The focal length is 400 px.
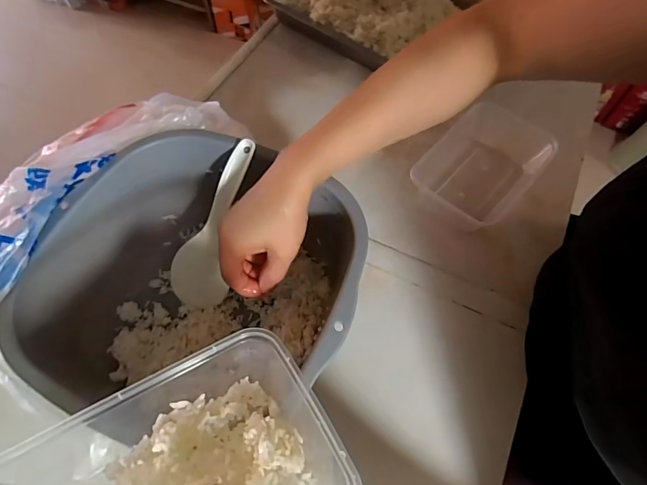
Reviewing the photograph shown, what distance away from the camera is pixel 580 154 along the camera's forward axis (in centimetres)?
51.8

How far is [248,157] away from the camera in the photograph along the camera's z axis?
38.0cm

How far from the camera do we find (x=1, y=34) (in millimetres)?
1925

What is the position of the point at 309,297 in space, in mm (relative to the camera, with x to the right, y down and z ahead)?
(-14, 54, 403)

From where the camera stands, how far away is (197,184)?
445 millimetres

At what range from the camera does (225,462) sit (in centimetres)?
21.6

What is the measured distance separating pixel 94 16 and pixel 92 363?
2.23 m

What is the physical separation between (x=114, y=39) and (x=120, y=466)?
2.29 meters

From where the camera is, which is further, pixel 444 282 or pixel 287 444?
pixel 444 282

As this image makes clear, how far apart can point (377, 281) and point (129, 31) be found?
213.5 cm

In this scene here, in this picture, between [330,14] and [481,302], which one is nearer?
[481,302]

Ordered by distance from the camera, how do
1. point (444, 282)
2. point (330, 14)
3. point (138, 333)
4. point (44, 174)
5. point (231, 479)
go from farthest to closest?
point (330, 14) → point (444, 282) → point (138, 333) → point (44, 174) → point (231, 479)

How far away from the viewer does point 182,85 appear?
2136 mm

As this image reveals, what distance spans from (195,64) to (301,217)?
6.698 ft

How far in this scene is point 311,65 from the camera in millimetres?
616

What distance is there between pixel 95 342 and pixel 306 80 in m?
0.44

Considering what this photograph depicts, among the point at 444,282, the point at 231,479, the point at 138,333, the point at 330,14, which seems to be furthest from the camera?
the point at 330,14

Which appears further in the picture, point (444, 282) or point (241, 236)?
point (444, 282)

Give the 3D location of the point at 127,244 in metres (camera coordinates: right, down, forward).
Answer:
(-0.202, 0.002, 0.415)

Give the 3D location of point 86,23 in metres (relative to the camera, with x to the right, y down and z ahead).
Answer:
(-1.157, -1.067, 1.969)

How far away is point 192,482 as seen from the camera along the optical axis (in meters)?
0.21

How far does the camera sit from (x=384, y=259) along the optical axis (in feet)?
1.47

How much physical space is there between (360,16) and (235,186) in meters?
0.35
